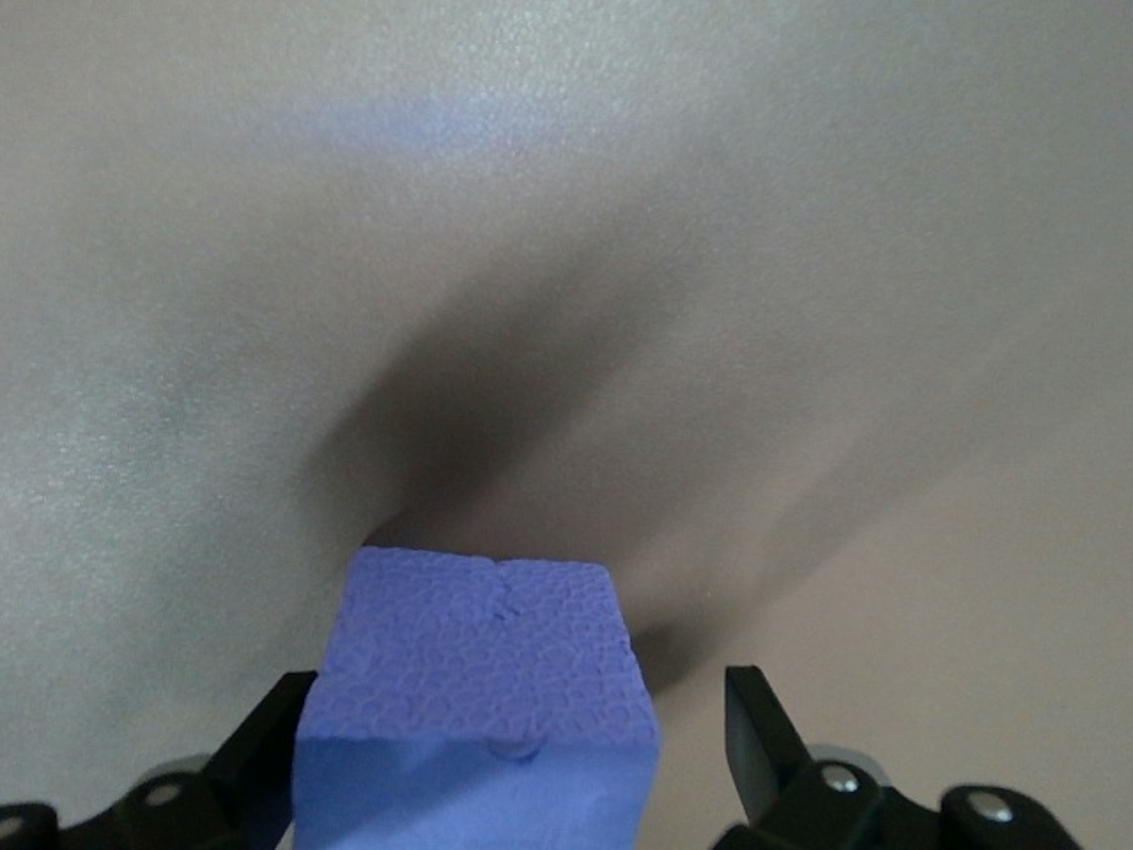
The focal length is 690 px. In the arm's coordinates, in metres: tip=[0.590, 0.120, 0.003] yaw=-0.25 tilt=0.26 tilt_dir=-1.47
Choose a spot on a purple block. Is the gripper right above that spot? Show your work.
Purple block: at (487, 700)
Going straight down, the gripper lands at: (524, 654)
Offset right in the image: about -0.008 m
Offset up in the image: about 0.030 m (measured in the arm's xy plane; from this camera angle, the point appears below the landing spot)
Image right, in the arm's axes = (cos(yaw), sin(yaw)) = (cos(-0.25), sin(-0.25)) = (0.969, -0.247)
Image up, in the arm's axes = (-sin(yaw), cos(yaw)) = (0.247, 0.969)
Move = offset right * image right + offset up * image up = -0.008 * (0.969, -0.247) + 0.030 * (0.247, 0.969) = (0.000, 0.031) m
Target = tip + move = (0.590, 0.120) + (0.000, 0.031) = (0.590, 0.151) m
Distance to move = sqrt(0.000^2 + 0.031^2) = 0.031 m
Lined up (within 0.02 m)? 0.031 >= 0.02, so no
